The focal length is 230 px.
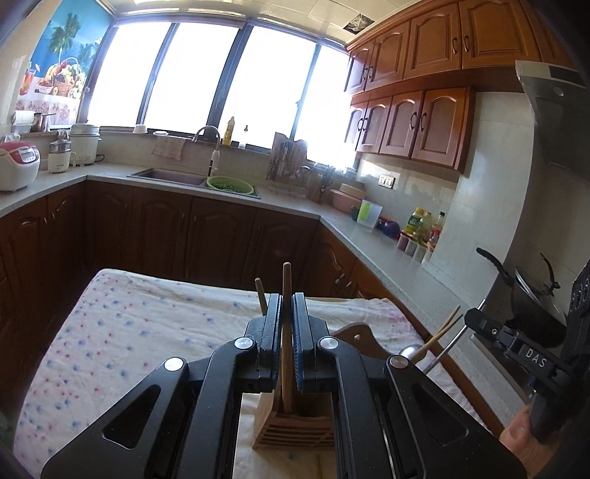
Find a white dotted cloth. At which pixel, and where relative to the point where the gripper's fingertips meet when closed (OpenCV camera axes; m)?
(122, 332), offset (-0.268, 0.115, 0.155)

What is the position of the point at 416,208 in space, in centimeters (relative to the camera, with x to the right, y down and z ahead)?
(81.2, -20.6, 122.2)

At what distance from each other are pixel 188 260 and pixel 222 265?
7.84 inches

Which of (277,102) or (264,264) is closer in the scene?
(264,264)

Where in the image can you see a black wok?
(531,295)

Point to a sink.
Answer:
[166,175]

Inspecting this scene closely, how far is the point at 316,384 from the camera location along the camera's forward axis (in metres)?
0.066

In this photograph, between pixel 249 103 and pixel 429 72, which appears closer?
pixel 429 72

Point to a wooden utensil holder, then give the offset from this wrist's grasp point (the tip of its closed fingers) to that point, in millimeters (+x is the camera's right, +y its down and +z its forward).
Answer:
(295, 424), offset (11, 131, 27)

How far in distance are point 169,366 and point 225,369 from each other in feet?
0.065

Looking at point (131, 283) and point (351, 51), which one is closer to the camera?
point (131, 283)

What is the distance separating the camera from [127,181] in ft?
3.224

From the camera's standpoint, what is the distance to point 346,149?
65.45 inches

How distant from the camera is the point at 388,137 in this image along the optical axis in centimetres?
114.0

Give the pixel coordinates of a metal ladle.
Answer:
[447,349]

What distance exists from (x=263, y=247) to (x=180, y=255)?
1.602 feet

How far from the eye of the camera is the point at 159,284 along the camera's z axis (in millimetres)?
425

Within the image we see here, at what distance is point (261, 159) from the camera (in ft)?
5.290

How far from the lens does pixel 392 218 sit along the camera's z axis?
1428 millimetres

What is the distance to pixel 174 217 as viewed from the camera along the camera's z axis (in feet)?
3.680

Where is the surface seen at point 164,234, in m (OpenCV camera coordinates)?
(-0.665, -0.043, 1.143)

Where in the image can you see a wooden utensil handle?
(286, 354)

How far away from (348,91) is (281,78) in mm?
576
